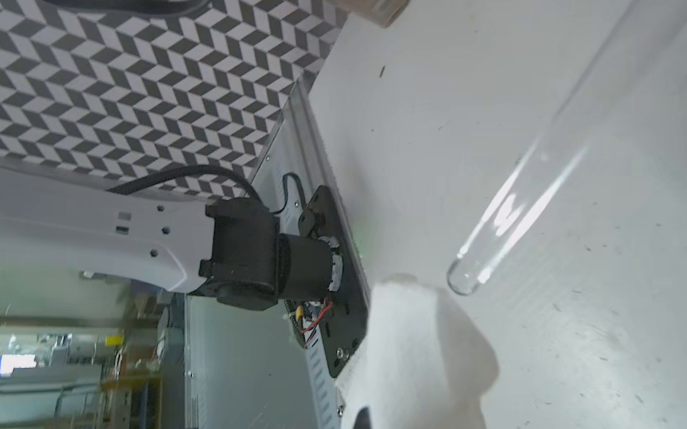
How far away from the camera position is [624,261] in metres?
0.219

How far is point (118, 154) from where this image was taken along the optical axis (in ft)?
2.258

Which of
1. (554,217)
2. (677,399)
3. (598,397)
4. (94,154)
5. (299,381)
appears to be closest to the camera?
(677,399)

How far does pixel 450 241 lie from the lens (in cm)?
32.3

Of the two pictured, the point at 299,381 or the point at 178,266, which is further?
the point at 299,381

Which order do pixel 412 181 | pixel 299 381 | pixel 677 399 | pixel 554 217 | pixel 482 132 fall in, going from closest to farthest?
pixel 677 399
pixel 554 217
pixel 482 132
pixel 412 181
pixel 299 381

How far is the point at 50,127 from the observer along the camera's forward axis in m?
0.623

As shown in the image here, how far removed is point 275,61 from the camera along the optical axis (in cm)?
62.3

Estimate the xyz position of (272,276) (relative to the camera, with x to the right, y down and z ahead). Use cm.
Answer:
(-6.1, 5.1, 38.3)

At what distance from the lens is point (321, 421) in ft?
1.407

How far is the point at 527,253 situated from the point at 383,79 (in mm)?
245

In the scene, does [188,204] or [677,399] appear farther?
[188,204]

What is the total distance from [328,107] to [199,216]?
0.807 ft

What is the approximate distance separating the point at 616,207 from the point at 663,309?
0.173 feet

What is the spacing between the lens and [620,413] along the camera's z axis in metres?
0.211

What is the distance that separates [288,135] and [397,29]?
0.779 ft

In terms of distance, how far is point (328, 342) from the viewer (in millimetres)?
429

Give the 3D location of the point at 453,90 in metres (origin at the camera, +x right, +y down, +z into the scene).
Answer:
(0.094, -0.098, 0.349)

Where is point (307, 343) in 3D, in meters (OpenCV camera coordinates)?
(-0.037, 0.131, 0.473)

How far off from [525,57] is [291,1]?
1.234 ft

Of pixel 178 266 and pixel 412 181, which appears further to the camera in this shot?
pixel 412 181

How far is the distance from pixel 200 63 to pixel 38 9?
0.190m

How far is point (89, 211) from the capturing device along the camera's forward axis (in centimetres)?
30.2
